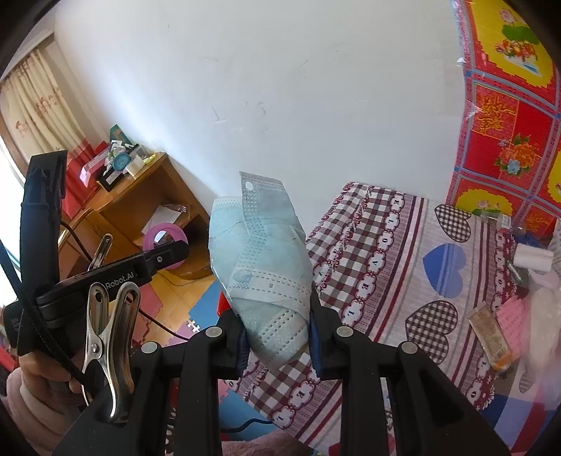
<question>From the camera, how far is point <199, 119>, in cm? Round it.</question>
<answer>The depth is 50 cm.</answer>
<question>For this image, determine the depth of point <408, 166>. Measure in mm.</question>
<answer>Somewhere near 288 mm.</answer>
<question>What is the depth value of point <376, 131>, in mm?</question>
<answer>Approximately 279 mm.</answer>
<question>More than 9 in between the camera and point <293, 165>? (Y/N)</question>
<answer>Y</answer>
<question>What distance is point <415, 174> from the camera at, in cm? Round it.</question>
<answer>Close to 29 cm.</answer>
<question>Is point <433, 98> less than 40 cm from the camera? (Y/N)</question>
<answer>Y</answer>
